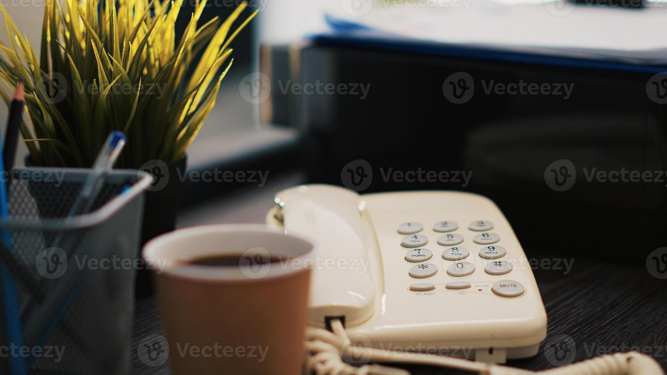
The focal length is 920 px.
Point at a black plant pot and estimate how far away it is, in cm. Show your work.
Position in the image: (160, 209)
Edges: (140, 296), (171, 161)
Apparent size = √((171 - 140)² + (296 - 161)²) = 139 px
True size ≈ 9.2 cm
Depth = focal length × true size / apparent size = 920 × 9.2 / 139 = 60.9 cm
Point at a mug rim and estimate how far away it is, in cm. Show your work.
Position in the image: (220, 270)
Edges: (141, 255), (313, 253)
Apparent size = √((313 - 141)² + (255 - 253)²) = 172 px
True size ≈ 8.4 cm
Depth = focal length × true size / apparent size = 920 × 8.4 / 172 = 44.9 cm
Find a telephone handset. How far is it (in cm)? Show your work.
Position in the image: (332, 251)
Edges: (312, 187), (355, 324)
Apparent size = √((355 - 312)² + (324 - 187)²) = 144 px
True size ≈ 9.6 cm
Depth = focal length × true size / apparent size = 920 × 9.6 / 144 = 61.3 cm
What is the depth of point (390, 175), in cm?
79.8
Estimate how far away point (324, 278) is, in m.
0.563
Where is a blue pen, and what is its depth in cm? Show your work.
Position in the image: (79, 207)
Edges: (37, 343), (115, 131)
Apparent size = √((115 - 37)² + (343 - 131)²) = 226 px
True size ≈ 11.9 cm
Depth = focal length × true size / apparent size = 920 × 11.9 / 226 = 48.4 cm
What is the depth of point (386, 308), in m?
0.563
